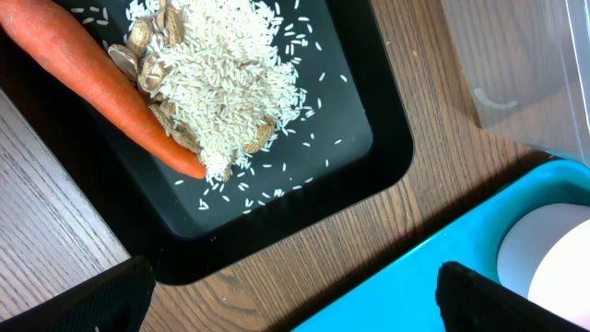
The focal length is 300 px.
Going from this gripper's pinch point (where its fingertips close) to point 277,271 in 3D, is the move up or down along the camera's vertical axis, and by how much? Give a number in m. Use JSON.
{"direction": "down", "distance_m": 0.053}

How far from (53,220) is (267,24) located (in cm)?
19.8

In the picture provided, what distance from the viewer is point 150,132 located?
177 millimetres

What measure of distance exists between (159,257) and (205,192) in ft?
0.168

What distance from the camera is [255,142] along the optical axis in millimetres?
198

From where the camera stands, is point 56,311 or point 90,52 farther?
point 90,52

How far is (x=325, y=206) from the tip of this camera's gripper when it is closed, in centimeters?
11.0

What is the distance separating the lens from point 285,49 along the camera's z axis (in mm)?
194

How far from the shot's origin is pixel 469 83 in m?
0.224

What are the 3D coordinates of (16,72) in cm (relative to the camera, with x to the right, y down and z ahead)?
(-14.4, -4.8, 15.2)

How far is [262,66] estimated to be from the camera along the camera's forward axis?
0.623ft

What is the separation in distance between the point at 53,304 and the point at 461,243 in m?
0.287

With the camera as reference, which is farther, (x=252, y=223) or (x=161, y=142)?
(x=252, y=223)

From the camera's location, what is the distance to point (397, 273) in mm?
264

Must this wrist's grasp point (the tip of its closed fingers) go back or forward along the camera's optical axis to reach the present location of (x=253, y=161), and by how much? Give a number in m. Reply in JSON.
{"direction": "forward", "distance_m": 0.117}

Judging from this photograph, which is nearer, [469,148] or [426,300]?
[469,148]

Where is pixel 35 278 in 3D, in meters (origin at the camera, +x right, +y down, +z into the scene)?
(-0.189, 0.081, 0.215)

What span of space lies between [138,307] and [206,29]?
5.89 inches

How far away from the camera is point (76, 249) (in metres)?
0.214

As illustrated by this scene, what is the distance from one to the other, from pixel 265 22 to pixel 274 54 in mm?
20

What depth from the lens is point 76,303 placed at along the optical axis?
0.063 m

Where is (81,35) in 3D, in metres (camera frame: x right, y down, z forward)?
(-0.115, -0.070, 0.158)

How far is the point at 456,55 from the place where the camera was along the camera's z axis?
219mm

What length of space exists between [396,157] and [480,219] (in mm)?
124

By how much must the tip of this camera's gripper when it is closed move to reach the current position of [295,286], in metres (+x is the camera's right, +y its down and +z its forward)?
(0.000, 0.068, 0.159)

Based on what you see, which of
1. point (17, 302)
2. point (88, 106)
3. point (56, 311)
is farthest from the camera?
point (17, 302)

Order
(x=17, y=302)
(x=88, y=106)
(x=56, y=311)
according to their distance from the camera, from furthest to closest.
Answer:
(x=17, y=302) → (x=88, y=106) → (x=56, y=311)
